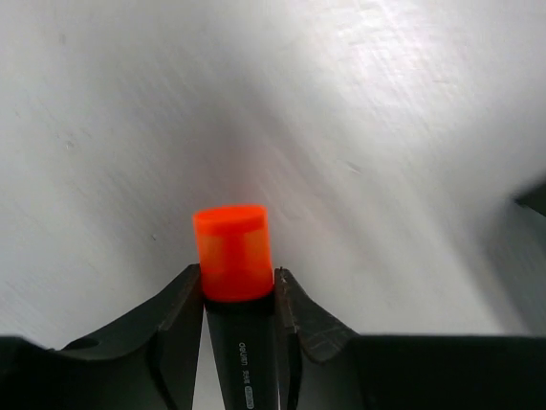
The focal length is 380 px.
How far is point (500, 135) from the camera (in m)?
0.148
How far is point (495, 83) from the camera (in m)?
0.141
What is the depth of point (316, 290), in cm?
18.5
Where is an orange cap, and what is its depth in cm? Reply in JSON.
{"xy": [233, 253], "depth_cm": 13.0}
